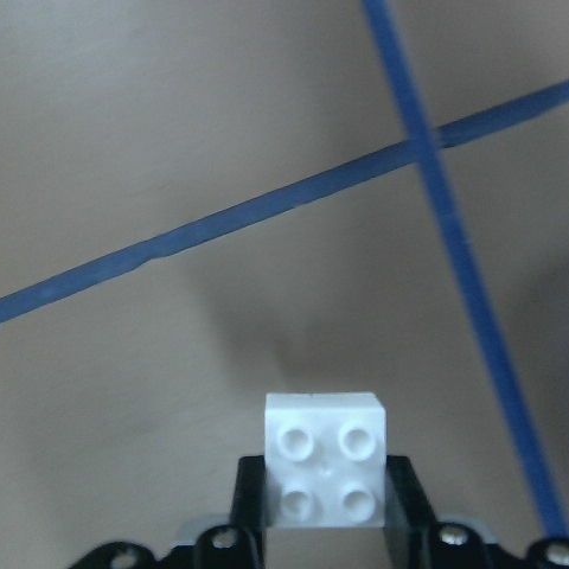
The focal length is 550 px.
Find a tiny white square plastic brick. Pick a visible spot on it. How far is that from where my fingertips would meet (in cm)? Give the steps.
Where the fingertips would meet: pixel (328, 483), depth ≈ 16.0 cm
Tiny white square plastic brick: pixel (324, 438), depth ≈ 15.0 cm
Forward = object depth - fingertip depth = 15.0 - 16.0 = -1.0 cm
Right of the fingertips ≈ -0.2 cm
Down from the fingertips ≈ -1.6 cm
Distance = sqrt(forward^2 + right^2 + down^2) = sqrt((-1.0)^2 + (-0.2)^2 + (-1.6)^2) = 1.9 cm
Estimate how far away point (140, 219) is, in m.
0.24
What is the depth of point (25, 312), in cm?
24.1
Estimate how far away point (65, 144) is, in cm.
24.1
